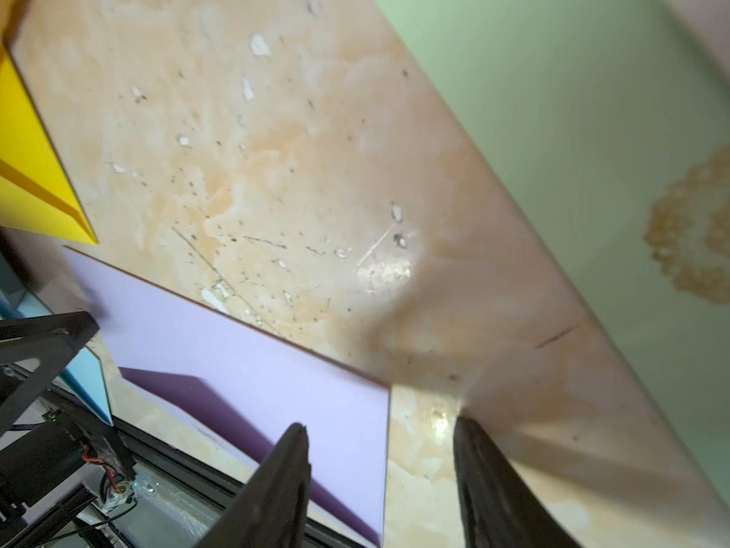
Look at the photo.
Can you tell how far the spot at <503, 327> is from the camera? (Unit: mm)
Somewhere near 77 mm.

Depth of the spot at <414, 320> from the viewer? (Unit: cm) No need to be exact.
Estimated at 9 cm.

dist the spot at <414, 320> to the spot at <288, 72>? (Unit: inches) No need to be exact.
3 in or so.

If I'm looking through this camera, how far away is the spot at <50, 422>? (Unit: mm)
Roughly 365 mm from the viewpoint.

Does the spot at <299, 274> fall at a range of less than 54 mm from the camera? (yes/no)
no

